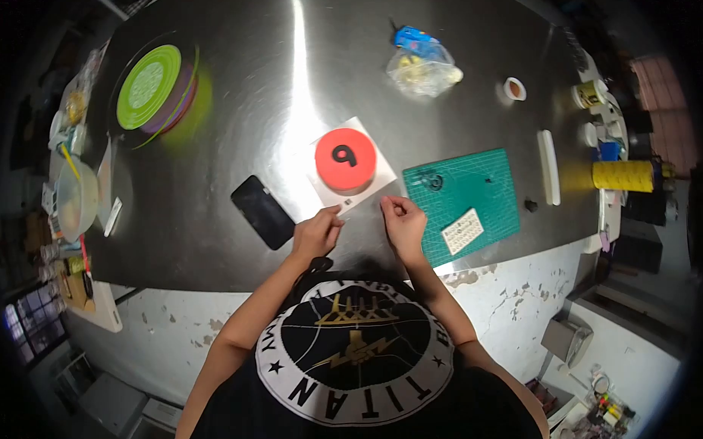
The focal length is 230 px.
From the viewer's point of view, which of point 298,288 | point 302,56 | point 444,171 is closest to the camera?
point 298,288

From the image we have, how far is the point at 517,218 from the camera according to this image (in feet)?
1.647

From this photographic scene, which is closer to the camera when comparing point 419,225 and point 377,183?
point 419,225

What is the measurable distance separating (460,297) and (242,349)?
1.512m

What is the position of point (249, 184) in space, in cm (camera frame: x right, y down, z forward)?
(-20.2, -7.0, 42.8)

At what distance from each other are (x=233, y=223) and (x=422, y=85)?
0.489 metres

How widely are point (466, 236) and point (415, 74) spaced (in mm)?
381

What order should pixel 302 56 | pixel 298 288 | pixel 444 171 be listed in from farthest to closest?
pixel 302 56
pixel 444 171
pixel 298 288

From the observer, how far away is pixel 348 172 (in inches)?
15.64

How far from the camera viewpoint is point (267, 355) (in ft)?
0.660

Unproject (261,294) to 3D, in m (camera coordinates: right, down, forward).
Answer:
(-0.151, 0.126, 0.359)

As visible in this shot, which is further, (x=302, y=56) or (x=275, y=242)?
(x=302, y=56)

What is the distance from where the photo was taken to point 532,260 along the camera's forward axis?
145.6 centimetres

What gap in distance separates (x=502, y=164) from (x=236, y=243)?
641 millimetres

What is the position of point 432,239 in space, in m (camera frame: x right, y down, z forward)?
(0.174, 0.042, 0.479)

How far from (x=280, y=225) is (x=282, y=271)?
0.093 metres

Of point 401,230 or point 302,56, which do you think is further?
point 302,56

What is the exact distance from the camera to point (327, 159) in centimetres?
38.8

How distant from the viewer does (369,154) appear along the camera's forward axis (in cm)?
39.7

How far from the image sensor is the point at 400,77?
434mm

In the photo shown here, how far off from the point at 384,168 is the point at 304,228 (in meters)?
0.196

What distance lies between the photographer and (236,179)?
42.7 cm

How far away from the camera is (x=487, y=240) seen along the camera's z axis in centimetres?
49.8
